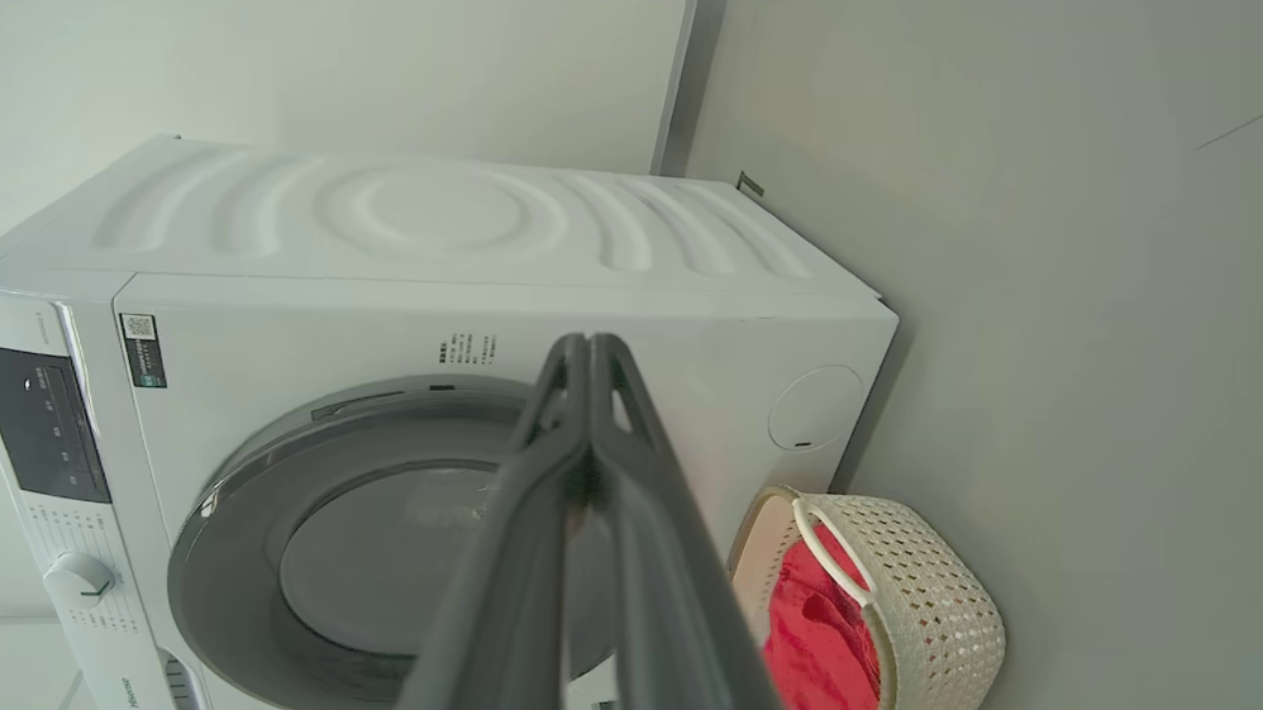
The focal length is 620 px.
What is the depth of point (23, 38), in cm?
81.1
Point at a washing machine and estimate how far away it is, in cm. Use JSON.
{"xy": [260, 327], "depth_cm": 43.4}
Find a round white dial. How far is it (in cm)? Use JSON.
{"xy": [80, 577], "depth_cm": 51.3}
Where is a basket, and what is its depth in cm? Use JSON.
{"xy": [935, 624], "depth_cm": 44.6}
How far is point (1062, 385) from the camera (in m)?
0.44
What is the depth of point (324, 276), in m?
0.46
